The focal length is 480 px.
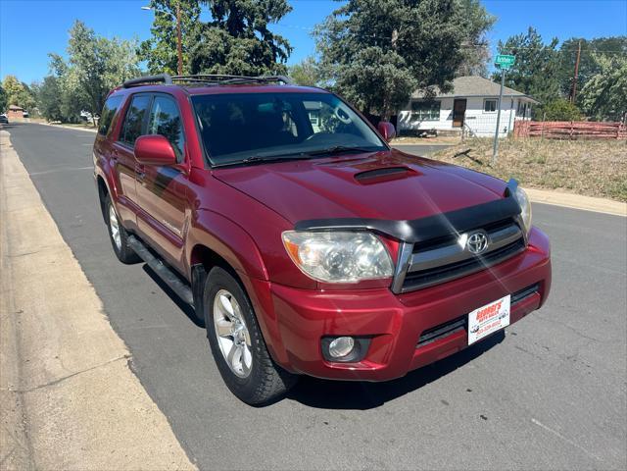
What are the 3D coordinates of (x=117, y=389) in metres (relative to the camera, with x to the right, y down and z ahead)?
(-1.28, 1.00, 3.11)

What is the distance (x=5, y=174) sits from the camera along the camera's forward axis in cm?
1431

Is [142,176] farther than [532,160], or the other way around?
[532,160]

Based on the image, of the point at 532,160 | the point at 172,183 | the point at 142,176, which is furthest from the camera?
the point at 532,160

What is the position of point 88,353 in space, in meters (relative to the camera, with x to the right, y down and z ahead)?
(-1.68, 0.88, 3.57)

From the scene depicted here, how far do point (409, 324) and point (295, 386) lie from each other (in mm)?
1196

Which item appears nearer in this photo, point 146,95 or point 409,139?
point 146,95

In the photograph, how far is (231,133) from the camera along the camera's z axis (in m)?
3.39

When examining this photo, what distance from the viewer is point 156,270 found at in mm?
4051

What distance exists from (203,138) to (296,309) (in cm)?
160

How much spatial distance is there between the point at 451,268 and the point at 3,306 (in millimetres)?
4179

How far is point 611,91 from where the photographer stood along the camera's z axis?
161ft

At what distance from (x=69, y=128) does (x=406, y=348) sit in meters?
69.6

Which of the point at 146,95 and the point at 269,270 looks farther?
the point at 146,95

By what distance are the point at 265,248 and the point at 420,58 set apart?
32.2 meters

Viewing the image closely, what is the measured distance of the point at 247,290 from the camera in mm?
2492

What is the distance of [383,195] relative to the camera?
2.56 metres

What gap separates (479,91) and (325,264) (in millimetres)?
42774

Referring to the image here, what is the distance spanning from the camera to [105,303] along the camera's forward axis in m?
4.48

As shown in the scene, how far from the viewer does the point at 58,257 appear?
5914 mm

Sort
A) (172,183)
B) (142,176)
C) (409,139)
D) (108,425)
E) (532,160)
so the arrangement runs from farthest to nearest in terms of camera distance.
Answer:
(409,139), (532,160), (142,176), (172,183), (108,425)

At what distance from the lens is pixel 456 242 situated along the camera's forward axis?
247 cm

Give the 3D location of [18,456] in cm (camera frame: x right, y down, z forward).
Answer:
(-155, 116, 251)
